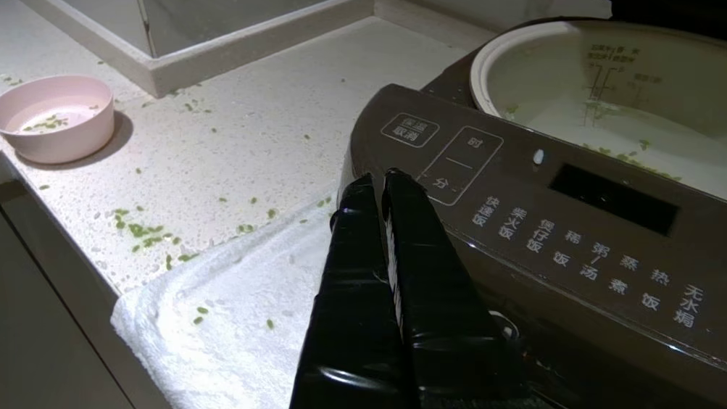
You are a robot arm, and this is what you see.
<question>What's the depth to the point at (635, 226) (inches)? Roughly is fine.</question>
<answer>7 in.</answer>
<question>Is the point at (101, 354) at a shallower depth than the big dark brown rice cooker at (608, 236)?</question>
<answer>no</answer>
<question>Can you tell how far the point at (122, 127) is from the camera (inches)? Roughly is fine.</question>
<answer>It's about 22 in away.</answer>
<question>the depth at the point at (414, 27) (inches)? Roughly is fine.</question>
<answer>Depth: 31 in.</answer>
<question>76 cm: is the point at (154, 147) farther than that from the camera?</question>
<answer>no</answer>
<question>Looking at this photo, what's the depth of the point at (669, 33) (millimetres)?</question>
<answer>The point at (669, 33) sits about 374 mm away.</answer>
